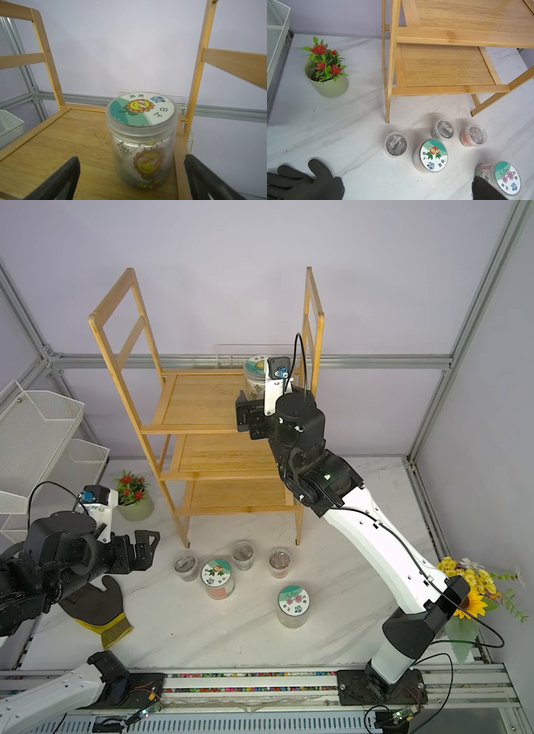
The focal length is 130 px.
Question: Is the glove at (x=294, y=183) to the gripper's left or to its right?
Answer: That's left.

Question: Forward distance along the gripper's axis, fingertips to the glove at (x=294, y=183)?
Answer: Close to 6.1 inches.

